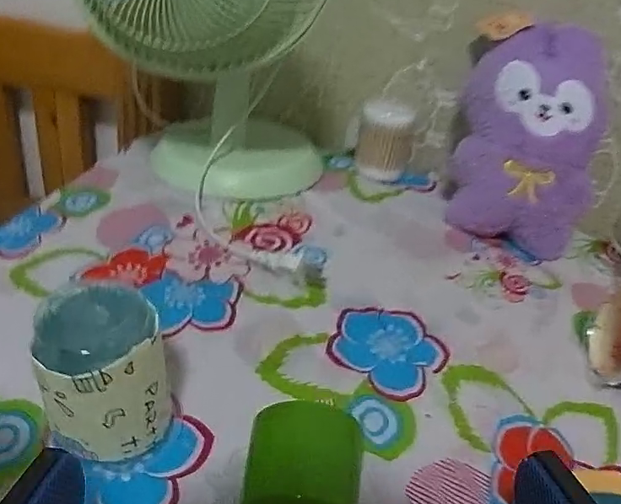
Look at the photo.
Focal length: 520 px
1. Measure the straight-line distance from the surface at (330, 337) to the surface at (587, 403).
Options: 38.9 cm | 18.0 cm
18.0 cm
2. Measure the straight-line distance from the surface at (206, 341) to the surface at (508, 441).
Options: 13.2 cm | 18.9 cm | 9.2 cm
18.9 cm
3. Measure the straight-line distance from the surface at (292, 500) to the surface at (472, 315).
Options: 22.5 cm | 74.4 cm | 40.9 cm | 12.4 cm
22.5 cm
4. What's the camera depth reading for the surface at (509, 160)?
Options: 42.6 cm | 77.6 cm | 141.5 cm
42.6 cm
5. Depth to the surface at (292, 500), please.
Options: 11.1 cm | 18.4 cm
18.4 cm
6. Looking at this photo, what's the depth of the surface at (508, 441)?
Options: 102.7 cm | 26.9 cm | 65.7 cm | 42.0 cm
26.9 cm
7. How far from the camera would you say the surface at (472, 315) is?
Options: 17.4 cm | 36.4 cm | 4.0 cm | 8.3 cm
36.4 cm
